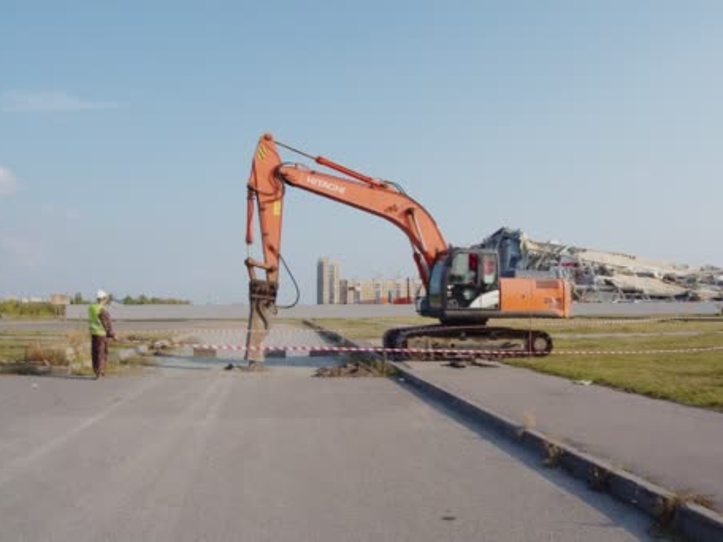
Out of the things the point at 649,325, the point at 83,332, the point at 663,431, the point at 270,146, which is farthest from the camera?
the point at 649,325

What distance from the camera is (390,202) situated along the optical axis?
70.4 ft

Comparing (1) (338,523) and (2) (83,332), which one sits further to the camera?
(2) (83,332)

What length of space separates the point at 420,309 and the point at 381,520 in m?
17.0

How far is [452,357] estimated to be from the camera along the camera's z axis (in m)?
20.9

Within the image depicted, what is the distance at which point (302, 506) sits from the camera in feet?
21.0

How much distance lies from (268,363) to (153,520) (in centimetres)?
1542

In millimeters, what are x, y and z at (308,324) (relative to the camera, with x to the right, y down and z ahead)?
(-3276, 3292, 50345)

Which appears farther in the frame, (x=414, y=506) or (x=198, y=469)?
(x=198, y=469)

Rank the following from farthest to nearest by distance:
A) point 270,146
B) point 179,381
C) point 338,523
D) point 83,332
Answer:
point 83,332 → point 270,146 → point 179,381 → point 338,523

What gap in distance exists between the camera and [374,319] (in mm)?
57481

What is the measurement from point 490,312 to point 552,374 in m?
4.64

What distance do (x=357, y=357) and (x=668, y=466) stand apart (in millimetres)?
14796

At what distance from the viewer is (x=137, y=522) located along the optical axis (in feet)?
19.7

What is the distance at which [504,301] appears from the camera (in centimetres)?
2069

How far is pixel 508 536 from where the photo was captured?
556 cm

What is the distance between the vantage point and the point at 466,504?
253 inches

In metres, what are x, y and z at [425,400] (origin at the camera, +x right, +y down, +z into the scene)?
(1.08, 2.16, 13.52)

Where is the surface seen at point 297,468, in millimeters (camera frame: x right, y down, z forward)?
(-620, 1914, 7882)

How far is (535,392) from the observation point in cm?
1309

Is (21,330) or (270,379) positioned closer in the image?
(270,379)

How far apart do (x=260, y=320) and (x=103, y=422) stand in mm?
8549

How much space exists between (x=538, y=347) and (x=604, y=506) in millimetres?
15210
